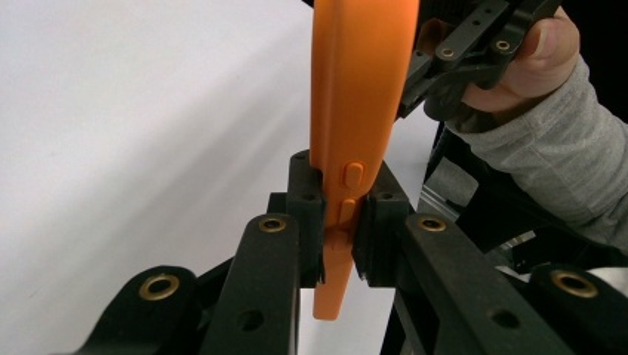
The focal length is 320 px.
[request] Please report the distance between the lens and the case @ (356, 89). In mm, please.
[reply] The case @ (356, 89) is at a depth of 67 mm.
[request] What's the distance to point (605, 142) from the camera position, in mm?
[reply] Point (605, 142) appears at a camera distance of 282 mm.
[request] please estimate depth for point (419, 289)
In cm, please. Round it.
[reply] From where the picture was taken, point (419, 289) is about 7 cm away.
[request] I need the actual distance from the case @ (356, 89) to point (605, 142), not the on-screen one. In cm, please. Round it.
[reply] Point (605, 142) lies at a distance from the case @ (356, 89) of about 33 cm.
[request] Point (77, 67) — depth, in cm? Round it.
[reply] Point (77, 67) sits 25 cm from the camera.
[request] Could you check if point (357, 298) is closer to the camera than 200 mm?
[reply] No.
